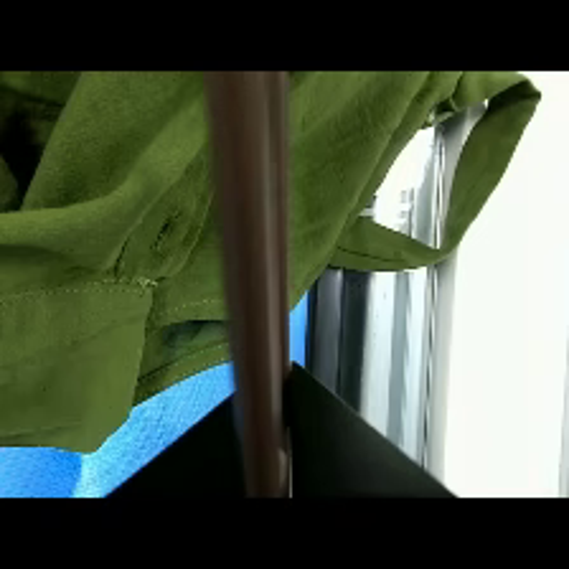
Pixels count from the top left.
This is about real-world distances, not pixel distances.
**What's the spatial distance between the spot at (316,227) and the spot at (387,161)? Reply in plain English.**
Roughly 0.049m in a straight line.

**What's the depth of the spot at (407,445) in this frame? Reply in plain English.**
The spot at (407,445) sits about 0.306m away.

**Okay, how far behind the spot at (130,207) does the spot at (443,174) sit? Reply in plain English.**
Just about 0.135m.

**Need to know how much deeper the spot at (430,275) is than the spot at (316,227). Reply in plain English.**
by 0.052m

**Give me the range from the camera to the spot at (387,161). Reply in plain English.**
It's 0.271m away.

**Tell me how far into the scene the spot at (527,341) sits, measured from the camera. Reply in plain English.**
Estimated at 0.324m.

